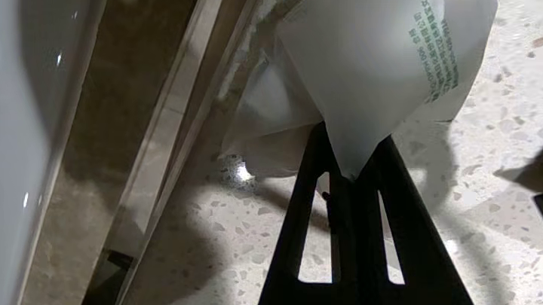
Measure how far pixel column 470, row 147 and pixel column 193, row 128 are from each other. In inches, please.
Somewhere around 3.3 inches.
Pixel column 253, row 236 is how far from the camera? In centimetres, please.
Maybe 16.3 centimetres.
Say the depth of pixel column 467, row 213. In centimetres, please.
I'd estimate 15.9 centimetres.
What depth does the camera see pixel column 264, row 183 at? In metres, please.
Looks like 0.151 metres.
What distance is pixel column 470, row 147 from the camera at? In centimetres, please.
It's 14.4 centimetres away.
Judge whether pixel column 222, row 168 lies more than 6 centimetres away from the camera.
yes
